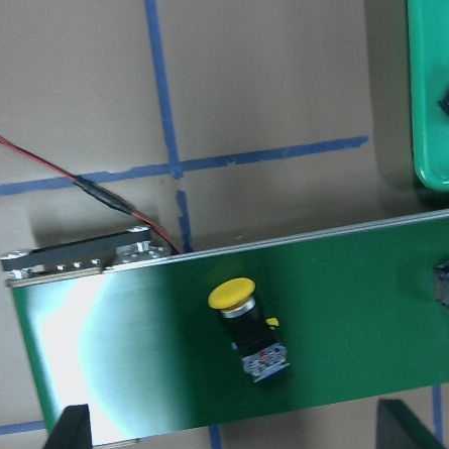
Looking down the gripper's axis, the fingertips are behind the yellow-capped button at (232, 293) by 0.222m.
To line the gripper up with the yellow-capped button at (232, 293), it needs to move 0.018m right.
